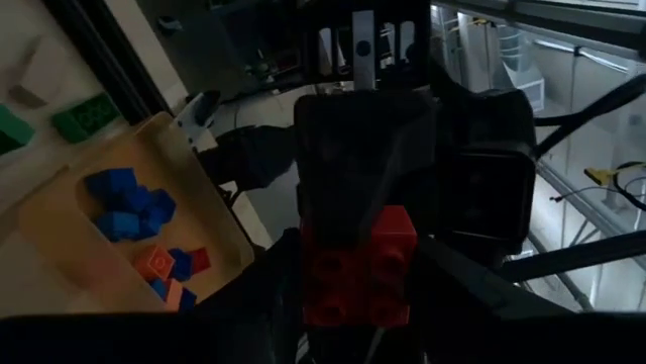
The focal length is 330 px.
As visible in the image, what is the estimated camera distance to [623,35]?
6.662 feet

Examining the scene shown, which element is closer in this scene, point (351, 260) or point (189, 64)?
point (351, 260)

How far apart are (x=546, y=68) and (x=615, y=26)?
1.557 metres

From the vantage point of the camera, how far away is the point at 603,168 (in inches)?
114.24

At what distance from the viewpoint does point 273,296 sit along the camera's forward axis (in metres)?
0.061

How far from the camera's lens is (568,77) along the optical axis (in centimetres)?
320.2

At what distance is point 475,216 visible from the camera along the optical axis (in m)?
0.172

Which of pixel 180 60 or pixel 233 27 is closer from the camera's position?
pixel 180 60

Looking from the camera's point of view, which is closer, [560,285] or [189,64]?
[189,64]

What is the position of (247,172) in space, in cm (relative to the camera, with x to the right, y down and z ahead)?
(-11.4, -1.8, 48.1)

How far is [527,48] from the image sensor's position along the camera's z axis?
3.578 meters

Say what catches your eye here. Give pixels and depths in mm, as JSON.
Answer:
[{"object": "small red studded brick", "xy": [359, 265], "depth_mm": 90}]

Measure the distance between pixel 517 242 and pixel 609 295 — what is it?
4036mm

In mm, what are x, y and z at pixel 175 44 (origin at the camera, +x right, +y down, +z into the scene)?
(-1041, -969, 2250)

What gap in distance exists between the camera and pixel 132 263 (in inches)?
14.10

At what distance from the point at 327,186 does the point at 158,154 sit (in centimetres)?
39.5

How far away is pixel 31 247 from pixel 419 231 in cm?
31.0

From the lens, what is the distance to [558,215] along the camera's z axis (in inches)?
136.99
